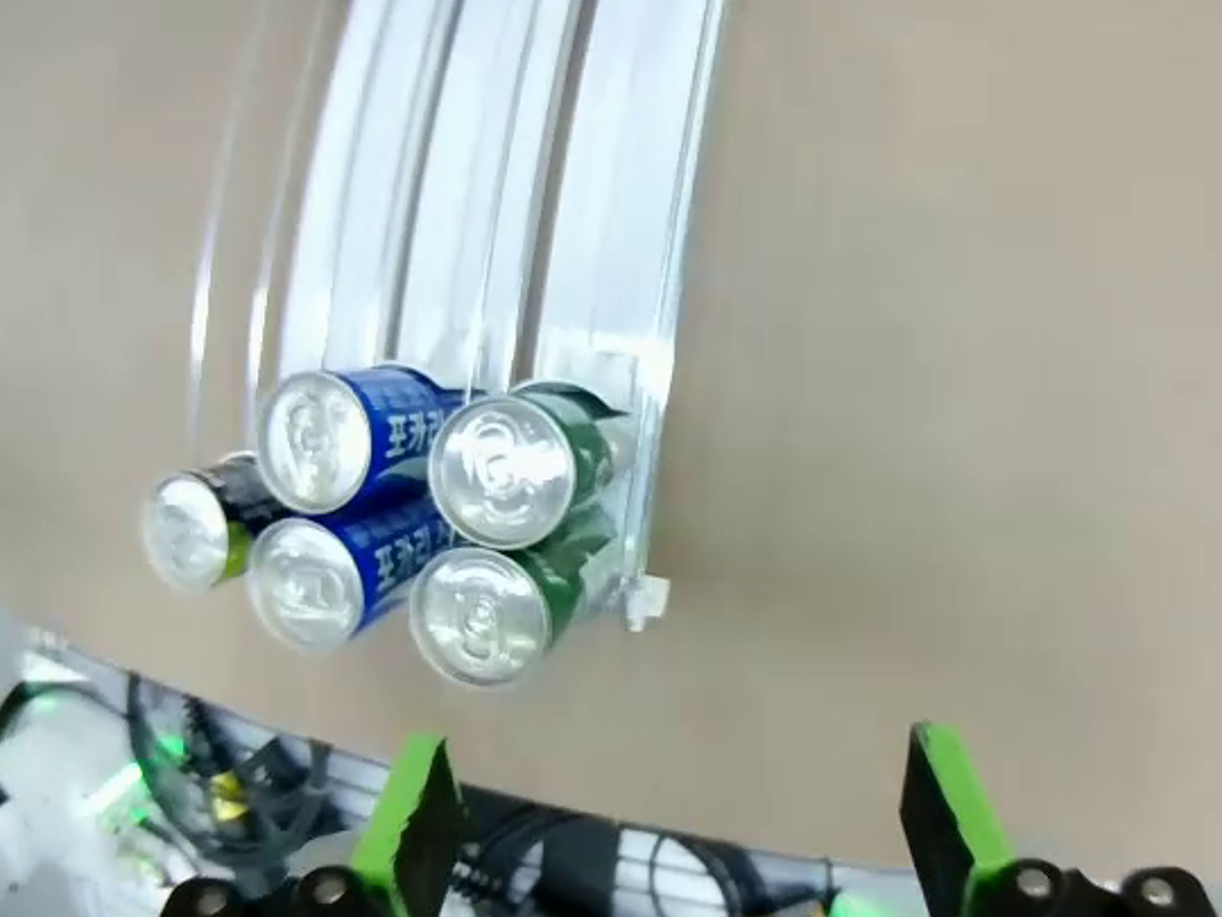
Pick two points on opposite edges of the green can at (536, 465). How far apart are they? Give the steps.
Actual span ≈ 4.8 cm
Opposite edges: (483, 399), (573, 510)
Span in pixels = √((573 - 483)² + (510 - 399)²) = 143 px
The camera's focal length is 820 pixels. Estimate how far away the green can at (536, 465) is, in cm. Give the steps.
Depth = focal length × actual span / span in pixels = 820 × 4.8 / 143 = 27.5 cm
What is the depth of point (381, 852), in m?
0.10
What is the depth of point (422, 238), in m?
0.40
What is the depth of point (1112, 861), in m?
0.41
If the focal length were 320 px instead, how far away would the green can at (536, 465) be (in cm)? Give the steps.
Depth = focal length × actual span / span in pixels = 320 × 4.8 / 143 = 10.7 cm
